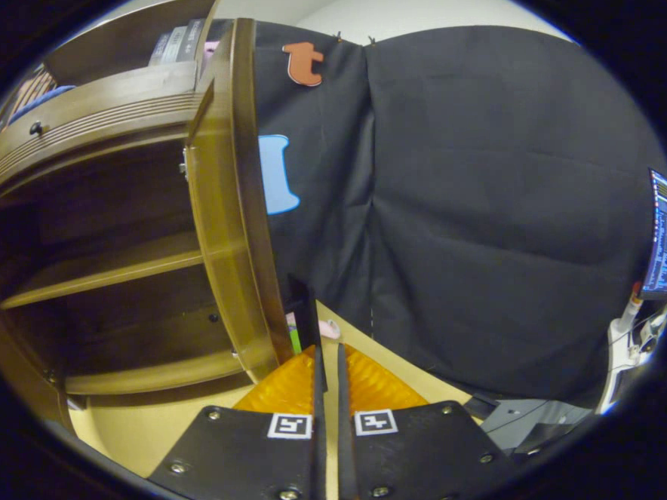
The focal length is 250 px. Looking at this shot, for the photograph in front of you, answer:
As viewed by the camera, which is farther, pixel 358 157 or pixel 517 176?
pixel 358 157

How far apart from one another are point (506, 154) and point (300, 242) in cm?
78.9

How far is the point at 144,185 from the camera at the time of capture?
1.458ft

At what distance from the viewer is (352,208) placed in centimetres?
99.2

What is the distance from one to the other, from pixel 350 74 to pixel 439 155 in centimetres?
57.9

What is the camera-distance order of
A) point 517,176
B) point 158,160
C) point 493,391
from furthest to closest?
point 493,391
point 517,176
point 158,160

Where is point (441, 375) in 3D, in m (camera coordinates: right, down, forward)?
(0.545, 0.706, 0.960)

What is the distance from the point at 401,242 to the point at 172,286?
2.833 feet

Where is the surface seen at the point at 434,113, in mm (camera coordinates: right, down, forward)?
(357, -529, 654)

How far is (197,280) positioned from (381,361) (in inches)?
23.00

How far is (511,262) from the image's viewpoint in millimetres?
620

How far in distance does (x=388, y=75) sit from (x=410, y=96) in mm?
169

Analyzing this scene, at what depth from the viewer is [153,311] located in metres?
0.567

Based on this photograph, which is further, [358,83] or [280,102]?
[358,83]

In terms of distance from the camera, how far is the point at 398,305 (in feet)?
3.713

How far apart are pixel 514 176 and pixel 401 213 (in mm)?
487

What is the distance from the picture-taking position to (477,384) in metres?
0.789

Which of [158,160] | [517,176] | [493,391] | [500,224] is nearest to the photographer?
[158,160]

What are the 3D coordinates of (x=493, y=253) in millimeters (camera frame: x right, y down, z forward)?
(527, 12, 667)

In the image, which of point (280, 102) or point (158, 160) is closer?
point (158, 160)

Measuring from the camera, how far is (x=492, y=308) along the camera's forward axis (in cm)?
70.9

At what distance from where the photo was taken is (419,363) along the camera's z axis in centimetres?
107.0

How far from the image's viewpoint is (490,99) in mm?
478
